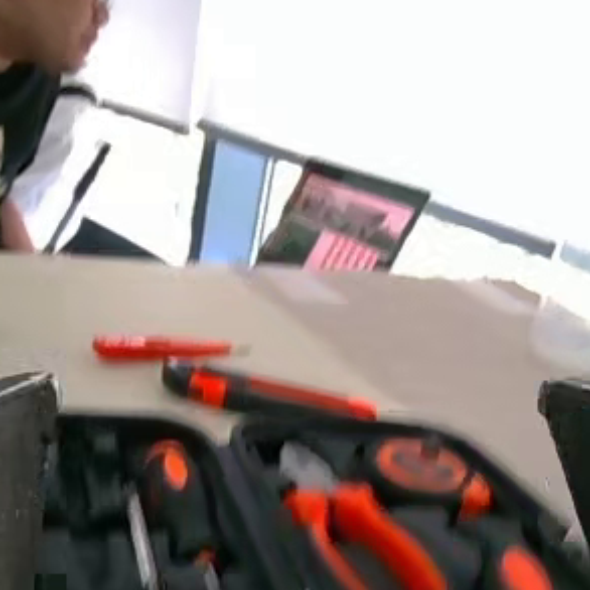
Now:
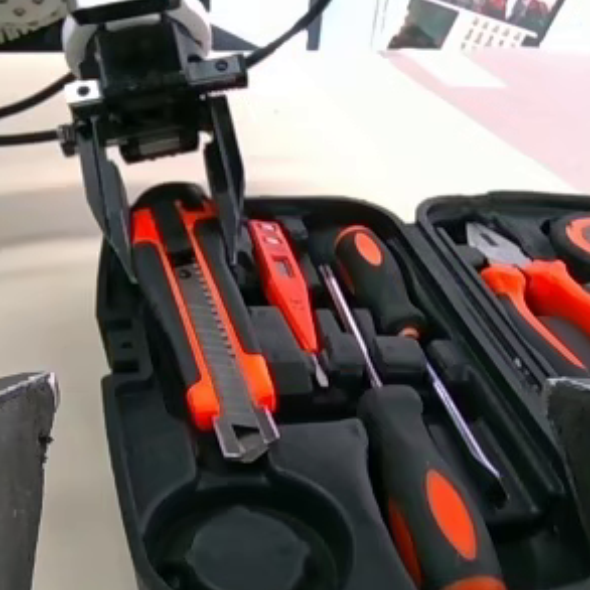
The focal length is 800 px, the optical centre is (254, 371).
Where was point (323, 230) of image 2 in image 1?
[135, 448]
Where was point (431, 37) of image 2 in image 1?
[297, 254]
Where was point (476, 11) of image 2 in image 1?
[335, 233]
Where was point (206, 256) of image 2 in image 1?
out of view
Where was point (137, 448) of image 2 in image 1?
out of view
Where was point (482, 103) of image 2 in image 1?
[323, 321]
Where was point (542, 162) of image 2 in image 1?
[373, 380]
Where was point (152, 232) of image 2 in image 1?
out of view
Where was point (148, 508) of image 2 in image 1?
out of view
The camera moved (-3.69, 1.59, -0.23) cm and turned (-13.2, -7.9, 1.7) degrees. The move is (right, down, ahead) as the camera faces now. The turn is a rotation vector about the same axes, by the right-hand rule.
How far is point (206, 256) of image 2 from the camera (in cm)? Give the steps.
Match in image 1: out of view, so can't triangulate
Depth by eye: about 31.1 cm
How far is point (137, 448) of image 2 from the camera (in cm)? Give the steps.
Match in image 1: out of view, so can't triangulate
Depth by eye: about 24.4 cm
